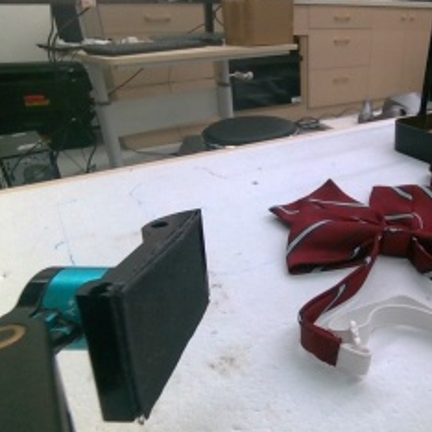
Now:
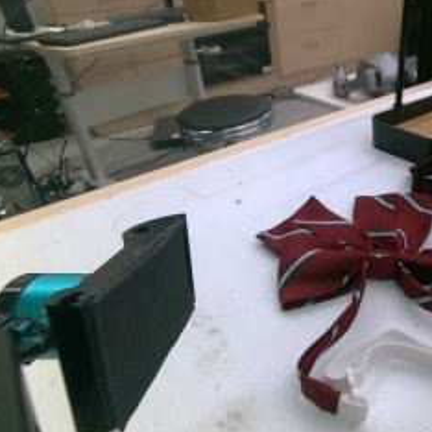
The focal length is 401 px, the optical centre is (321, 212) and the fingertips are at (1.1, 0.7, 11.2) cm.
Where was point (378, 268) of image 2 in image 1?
[391, 243]
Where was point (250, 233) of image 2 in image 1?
[263, 208]
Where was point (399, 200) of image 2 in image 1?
[418, 191]
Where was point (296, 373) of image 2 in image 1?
[297, 325]
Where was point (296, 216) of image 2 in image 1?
[311, 196]
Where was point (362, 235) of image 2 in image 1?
[377, 214]
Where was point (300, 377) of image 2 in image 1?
[300, 325]
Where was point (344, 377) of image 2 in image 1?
[347, 329]
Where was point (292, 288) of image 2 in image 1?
[300, 253]
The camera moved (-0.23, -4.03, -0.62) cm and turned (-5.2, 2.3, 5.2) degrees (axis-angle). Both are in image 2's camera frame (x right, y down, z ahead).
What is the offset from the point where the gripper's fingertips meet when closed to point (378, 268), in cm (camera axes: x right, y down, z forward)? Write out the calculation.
Same point in image 1: (391, 243)
Lens distortion: small
Corrected for the turn = (391, 243) rotated by (5.2, -2.3, -5.2) degrees = (375, 201)
Shift in y = 201 - 268 = -67 px
Pixels from centre = 201 - 212 = -11 px
Depth = (focal length * move down - pixels from centre * move ahead) / shift = (401 * (-4.03) - (-11) * (-0.62)) / (-67) = (-1616.03 - 6.82) / (-67) = -1622.85 / (-67) = 24.2 cm
Right of the camera = (x - centre x) * depth / focal length = (378 - 321) * 24.2 / 401 = 3.4 cm
Down from the camera = (y - centre y) * depth / focal length = (268 - 212) * 24.2 / 401 = 3.4 cm
Offset = (right, down, depth) - fingertips = (3.4, 3.4, 24.2) - (1.1, 0.7, 11.2) = (2.3, 2.7, 13.0) cm
Would closing now pinch that exact spot? no
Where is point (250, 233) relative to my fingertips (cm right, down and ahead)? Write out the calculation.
Same point in image 1: (263, 208)
Lens distortion: small
Corrected for the turn = (263, 208) rotated by (5.2, -2.3, -5.2) degrees = (244, 177)
Shift in y = 177 - 233 = -56 px
Pixels from centre = 177 - 212 = -35 px
Depth = (focal length * move down - pixels from centre * move ahead) / shift = (401 * (-4.03) - (-35) * (-0.62)) / (-56) = (-1616.03 - 21.7) / (-56) = -1637.73 / (-56) = 29.2 cm
Right of the camera = (x - centre x) * depth / focal length = (250 - 321) * 29.2 / 401 = -5.2 cm
Down from the camera = (y - centre y) * depth / focal length = (233 - 212) * 29.2 / 401 = 1.5 cm
Offset = (right, down, depth) - fingertips = (-5.2, 1.5, 29.2) - (1.1, 0.7, 11.2) = (-6.3, 0.8, 18.0) cm
Would closing now pinch that exact spot? no
